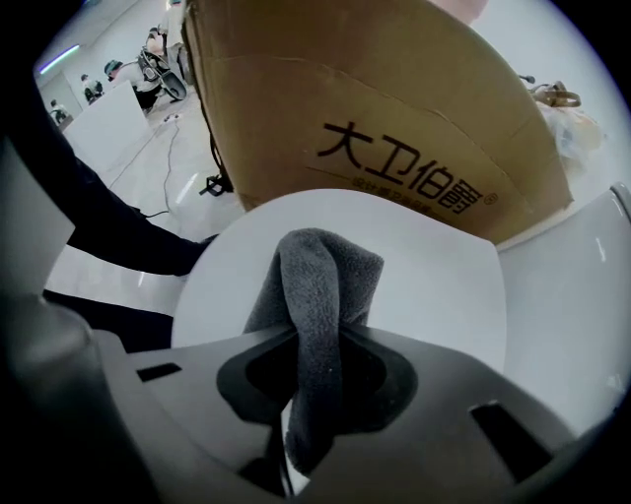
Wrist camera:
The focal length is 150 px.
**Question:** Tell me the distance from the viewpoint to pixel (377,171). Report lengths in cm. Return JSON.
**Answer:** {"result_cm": 23.9}

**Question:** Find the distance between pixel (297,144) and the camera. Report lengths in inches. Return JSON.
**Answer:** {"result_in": 8.7}

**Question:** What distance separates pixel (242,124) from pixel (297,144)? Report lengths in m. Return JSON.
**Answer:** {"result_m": 0.104}

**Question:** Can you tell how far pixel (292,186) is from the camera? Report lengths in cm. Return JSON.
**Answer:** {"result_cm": 31.4}

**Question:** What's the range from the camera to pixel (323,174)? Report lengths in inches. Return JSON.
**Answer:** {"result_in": 10.6}

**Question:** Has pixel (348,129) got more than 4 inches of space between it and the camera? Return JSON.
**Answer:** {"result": true}

